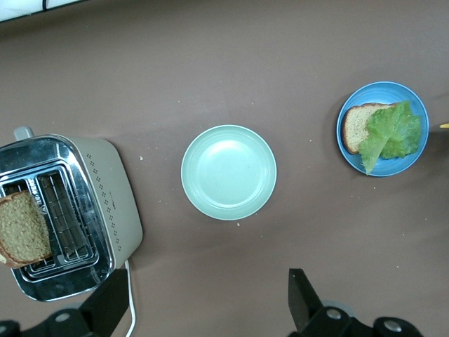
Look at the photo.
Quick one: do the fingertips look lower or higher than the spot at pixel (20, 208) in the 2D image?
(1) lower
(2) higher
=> (1) lower
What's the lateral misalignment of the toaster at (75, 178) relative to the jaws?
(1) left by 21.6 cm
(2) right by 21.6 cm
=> (1) left by 21.6 cm
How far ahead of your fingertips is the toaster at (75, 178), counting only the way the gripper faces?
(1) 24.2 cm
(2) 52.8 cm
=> (1) 24.2 cm
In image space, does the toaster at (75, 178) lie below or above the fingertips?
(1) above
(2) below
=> (1) above
